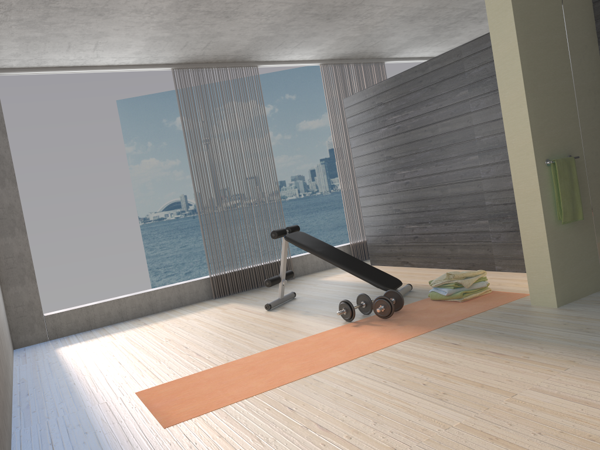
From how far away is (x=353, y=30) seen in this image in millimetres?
5882

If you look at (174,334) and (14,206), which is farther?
(14,206)

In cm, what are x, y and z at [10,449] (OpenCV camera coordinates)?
(-143, 111, 257)

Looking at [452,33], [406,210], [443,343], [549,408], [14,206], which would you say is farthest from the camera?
[452,33]

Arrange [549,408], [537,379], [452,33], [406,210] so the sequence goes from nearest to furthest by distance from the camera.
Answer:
[549,408] → [537,379] → [406,210] → [452,33]

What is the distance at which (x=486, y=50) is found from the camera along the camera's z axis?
4589 millimetres

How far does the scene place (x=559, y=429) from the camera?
1.91m

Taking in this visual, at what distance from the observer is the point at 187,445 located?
2.32 metres

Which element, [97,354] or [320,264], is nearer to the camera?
[97,354]

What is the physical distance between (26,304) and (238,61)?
3.60 m

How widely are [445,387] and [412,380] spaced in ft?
0.65

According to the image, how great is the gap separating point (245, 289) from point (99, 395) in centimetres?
313

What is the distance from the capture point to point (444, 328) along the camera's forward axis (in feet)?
11.2

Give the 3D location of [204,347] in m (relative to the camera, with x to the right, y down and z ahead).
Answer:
(-0.73, 0.94, 3.98)

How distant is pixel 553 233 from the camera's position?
3.43 metres

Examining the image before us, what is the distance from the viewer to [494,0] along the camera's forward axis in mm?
3424

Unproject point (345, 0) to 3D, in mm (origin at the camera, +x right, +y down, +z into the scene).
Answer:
(434, -2119, 4899)

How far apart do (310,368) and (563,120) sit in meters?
2.37

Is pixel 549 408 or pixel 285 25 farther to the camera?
pixel 285 25

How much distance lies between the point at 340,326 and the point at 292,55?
3.86 metres

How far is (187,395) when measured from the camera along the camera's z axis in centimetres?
297

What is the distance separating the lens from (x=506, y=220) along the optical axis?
472cm

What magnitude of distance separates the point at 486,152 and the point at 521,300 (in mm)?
1592
